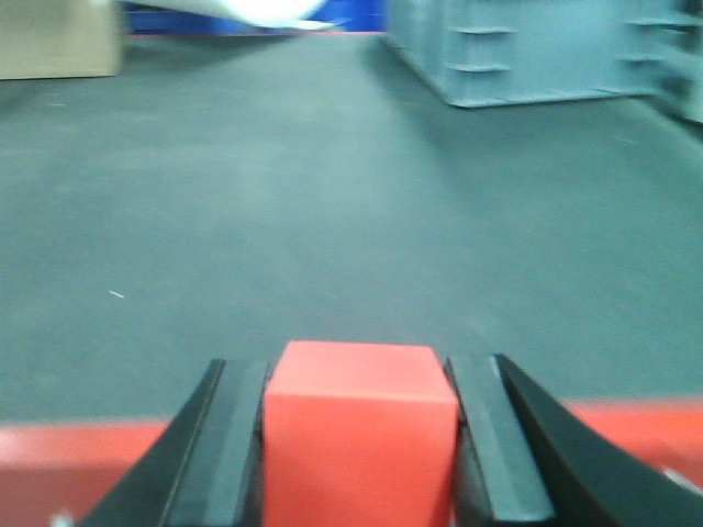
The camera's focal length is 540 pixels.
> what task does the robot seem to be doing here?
It seems to be picking up or moving a red block held between its fingers.
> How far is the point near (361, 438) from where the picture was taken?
Around 9 centimeters
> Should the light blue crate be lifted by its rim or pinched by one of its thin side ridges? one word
Rim
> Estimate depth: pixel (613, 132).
Around 82 centimeters
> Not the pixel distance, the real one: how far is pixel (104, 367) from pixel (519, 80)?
Around 71 centimeters
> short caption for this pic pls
Gripper close-up over a green work surface
